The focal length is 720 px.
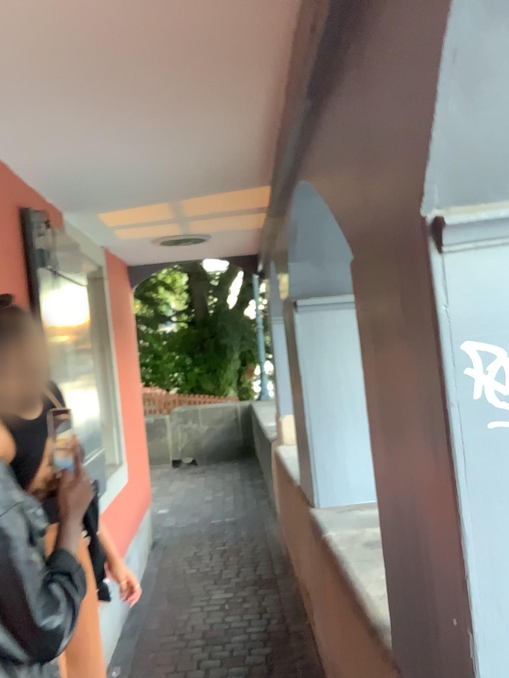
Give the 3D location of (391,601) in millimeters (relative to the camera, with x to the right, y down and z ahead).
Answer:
(301, 578, 1581)

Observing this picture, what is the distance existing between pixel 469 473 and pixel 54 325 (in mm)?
3385

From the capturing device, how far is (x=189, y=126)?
7.60ft

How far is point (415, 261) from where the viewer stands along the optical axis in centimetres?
116

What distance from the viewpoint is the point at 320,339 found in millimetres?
3264

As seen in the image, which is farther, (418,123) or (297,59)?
(297,59)

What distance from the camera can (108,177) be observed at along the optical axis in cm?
284

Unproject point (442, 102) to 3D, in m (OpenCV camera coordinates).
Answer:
(0.25, -0.31, 0.97)

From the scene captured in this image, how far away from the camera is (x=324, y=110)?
1561 millimetres

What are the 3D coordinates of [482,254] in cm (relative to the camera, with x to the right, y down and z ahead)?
(34, -12, 108)

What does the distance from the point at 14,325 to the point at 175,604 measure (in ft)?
9.39

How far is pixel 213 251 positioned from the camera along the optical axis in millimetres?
4730

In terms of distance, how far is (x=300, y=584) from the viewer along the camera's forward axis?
11.6ft

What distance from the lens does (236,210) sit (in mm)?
3717

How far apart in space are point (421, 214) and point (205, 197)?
2431mm

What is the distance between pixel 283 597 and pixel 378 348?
9.94ft

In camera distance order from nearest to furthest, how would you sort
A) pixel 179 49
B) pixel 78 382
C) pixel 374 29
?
pixel 374 29 → pixel 179 49 → pixel 78 382

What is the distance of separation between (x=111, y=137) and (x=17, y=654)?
1.67 m

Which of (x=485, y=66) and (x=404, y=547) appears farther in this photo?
(x=404, y=547)

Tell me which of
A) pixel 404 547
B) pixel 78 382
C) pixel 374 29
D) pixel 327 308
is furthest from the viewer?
pixel 78 382

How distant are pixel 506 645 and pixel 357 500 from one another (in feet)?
6.51

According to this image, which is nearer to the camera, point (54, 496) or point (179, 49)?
point (54, 496)

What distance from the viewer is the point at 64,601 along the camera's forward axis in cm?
119
